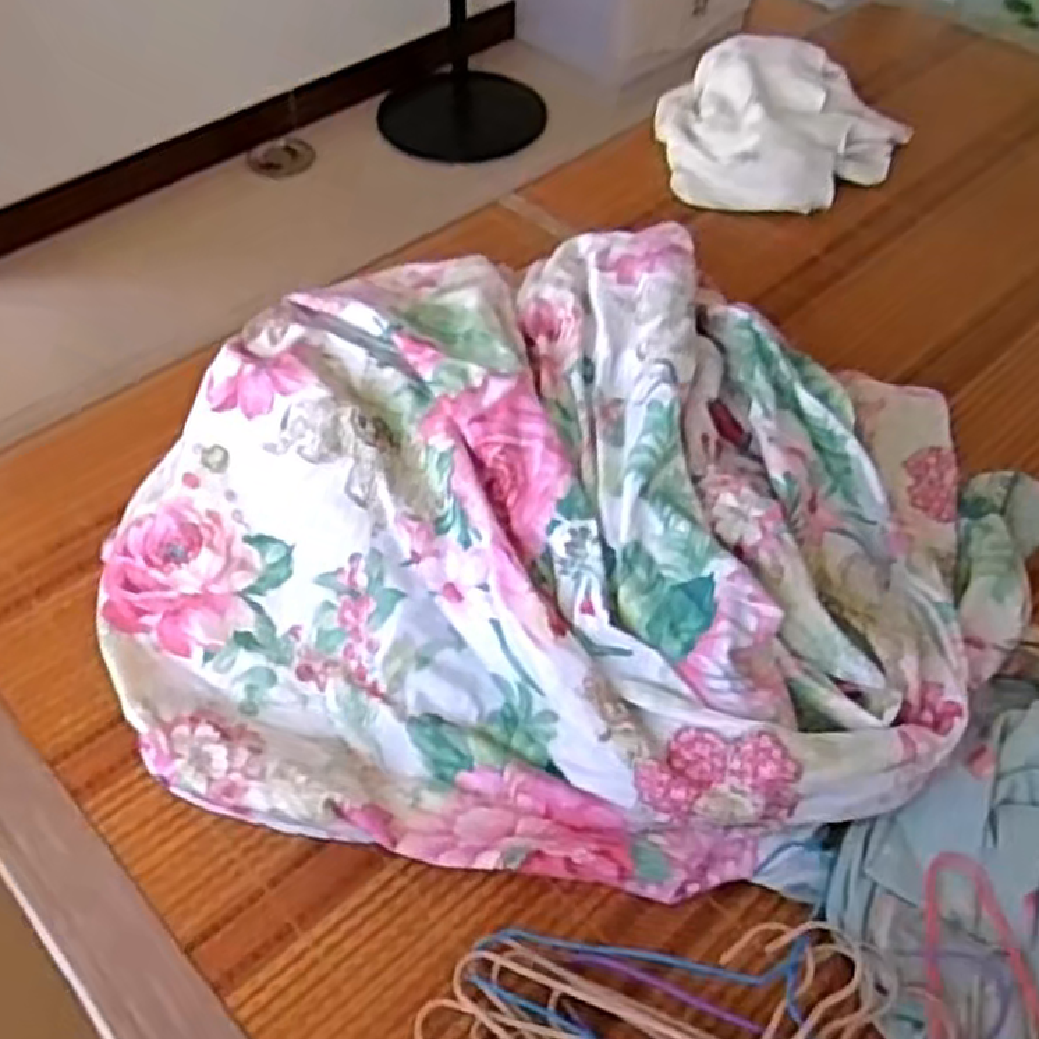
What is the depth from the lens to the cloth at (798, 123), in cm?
144.7
